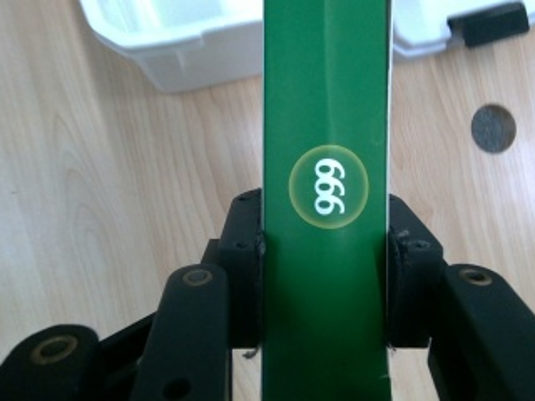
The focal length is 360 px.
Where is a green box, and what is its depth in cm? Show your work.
Location: (326, 35)
Opposite edges: (264, 200), (387, 200)
Apparent size = 387 - 264 = 123 px
Actual size ≈ 2.8 cm
Depth = focal length * actual size / apparent size = 360 * 2.8 / 123 = 8.2 cm
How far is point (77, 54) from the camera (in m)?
0.298
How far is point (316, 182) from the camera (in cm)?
8.3
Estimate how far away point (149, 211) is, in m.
0.307
